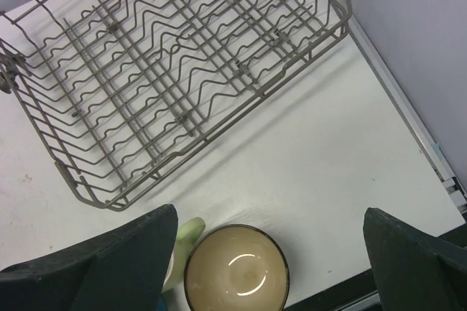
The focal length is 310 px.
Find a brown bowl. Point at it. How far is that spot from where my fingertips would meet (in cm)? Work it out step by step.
Where the fingertips would meet: at (267, 210), depth: about 14.9 cm
Brown bowl: at (237, 271), depth: about 42.4 cm
Forward = object depth - fingertip depth = 42.4 - 14.9 = 27.5 cm
Right of the fingertips: about -4.7 cm
Down from the fingertips: about 11.7 cm
Straight-line distance = sqrt(forward^2 + right^2 + down^2) = sqrt(27.5^2 + (-4.7)^2 + 11.7^2) = 30.3 cm
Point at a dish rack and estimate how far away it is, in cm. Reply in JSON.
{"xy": [133, 79], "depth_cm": 52.0}
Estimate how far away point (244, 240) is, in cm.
40.6
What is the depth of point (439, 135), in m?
0.48
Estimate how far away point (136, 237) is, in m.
0.10
